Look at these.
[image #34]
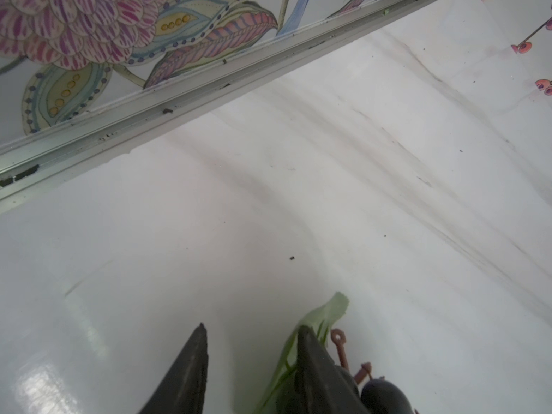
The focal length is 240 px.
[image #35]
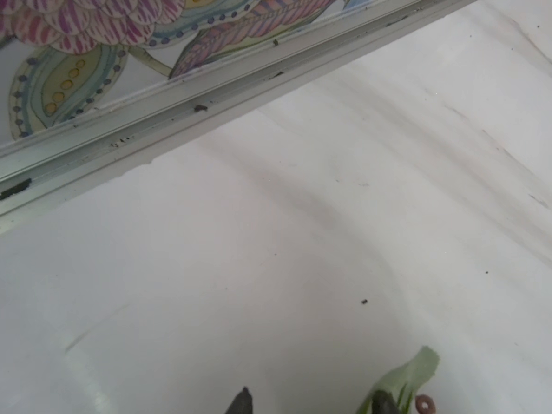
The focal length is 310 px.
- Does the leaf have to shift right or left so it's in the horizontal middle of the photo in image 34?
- right
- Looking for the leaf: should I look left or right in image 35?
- left
